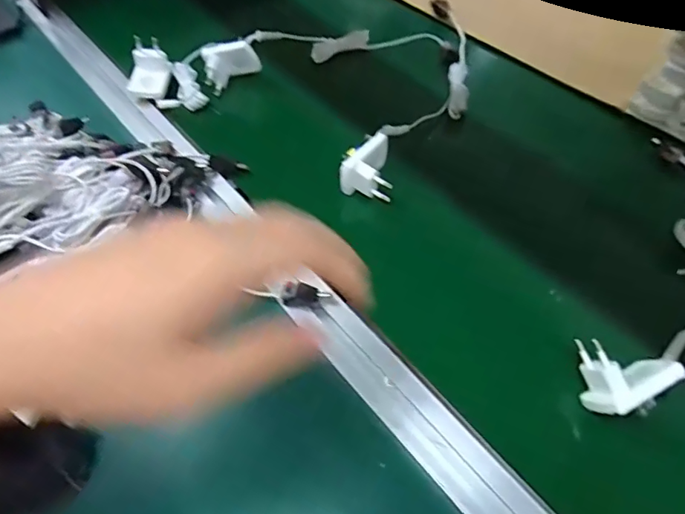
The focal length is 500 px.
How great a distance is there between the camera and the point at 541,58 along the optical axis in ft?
1.962

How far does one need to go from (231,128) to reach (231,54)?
80 mm

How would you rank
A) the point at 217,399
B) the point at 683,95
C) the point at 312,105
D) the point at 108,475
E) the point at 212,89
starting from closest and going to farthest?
the point at 217,399 < the point at 108,475 < the point at 683,95 < the point at 212,89 < the point at 312,105

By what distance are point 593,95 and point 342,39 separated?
0.299 m

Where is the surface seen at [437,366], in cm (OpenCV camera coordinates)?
(10.1, 11.6, 53.1)

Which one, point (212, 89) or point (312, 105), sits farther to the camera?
point (312, 105)

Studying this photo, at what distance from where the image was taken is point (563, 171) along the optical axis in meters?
0.529

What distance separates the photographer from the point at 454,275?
1.777 feet

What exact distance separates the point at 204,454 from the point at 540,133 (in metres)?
0.467

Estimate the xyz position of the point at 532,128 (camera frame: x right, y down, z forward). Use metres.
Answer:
(0.206, -0.140, 0.547)

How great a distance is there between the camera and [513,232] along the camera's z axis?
1.769ft

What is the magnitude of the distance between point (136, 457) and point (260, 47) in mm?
442

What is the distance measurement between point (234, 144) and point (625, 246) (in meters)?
0.431

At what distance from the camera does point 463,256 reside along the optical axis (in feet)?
1.779

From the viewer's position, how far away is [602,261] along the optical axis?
50.5 cm

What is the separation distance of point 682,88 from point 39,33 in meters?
0.771

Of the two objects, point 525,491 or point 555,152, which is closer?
point 525,491

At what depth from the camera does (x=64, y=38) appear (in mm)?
670

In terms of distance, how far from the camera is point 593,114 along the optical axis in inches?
21.26

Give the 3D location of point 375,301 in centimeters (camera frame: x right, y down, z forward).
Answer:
(3.5, 4.7, 53.8)

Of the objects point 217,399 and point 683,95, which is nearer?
point 217,399

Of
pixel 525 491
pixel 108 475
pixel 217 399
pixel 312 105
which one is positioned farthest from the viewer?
pixel 312 105

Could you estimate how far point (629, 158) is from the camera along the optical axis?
0.513 m
